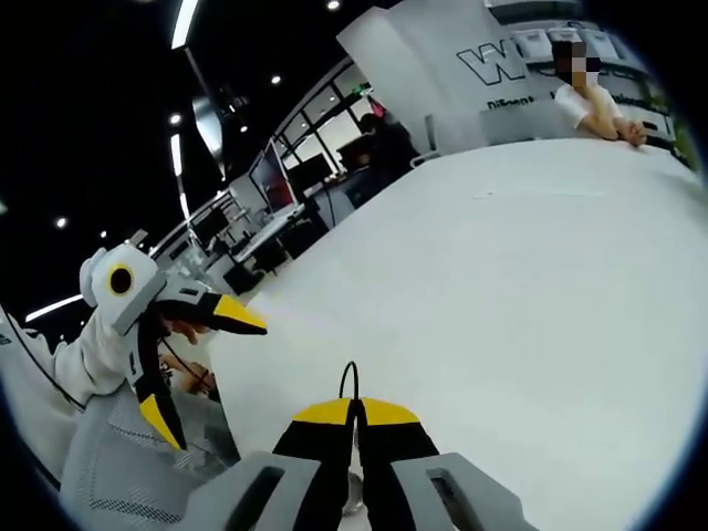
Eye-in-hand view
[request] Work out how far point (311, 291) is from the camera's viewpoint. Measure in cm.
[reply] 42.6 centimeters
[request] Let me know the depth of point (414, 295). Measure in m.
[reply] 0.274 meters
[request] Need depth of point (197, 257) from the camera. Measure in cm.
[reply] 383.7 centimeters
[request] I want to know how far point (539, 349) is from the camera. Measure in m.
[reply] 0.139 meters
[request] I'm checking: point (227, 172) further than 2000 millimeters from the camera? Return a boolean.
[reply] false
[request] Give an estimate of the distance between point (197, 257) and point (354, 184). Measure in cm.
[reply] 370.2 centimeters
